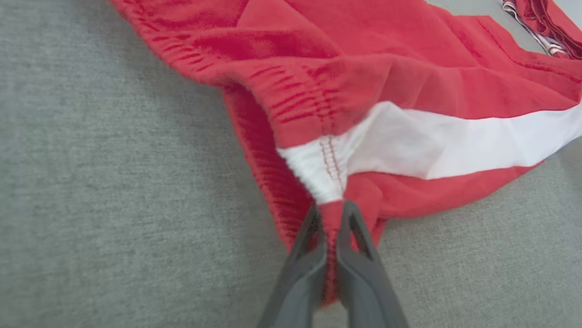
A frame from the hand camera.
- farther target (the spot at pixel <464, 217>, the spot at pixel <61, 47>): spot at pixel <464, 217>
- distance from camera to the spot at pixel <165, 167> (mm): 118
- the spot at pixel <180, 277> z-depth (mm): 100
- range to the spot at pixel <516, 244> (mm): 174
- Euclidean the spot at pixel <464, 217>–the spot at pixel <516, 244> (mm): 42
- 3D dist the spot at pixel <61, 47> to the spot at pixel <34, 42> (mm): 8
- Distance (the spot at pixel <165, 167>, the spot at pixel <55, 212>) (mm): 34
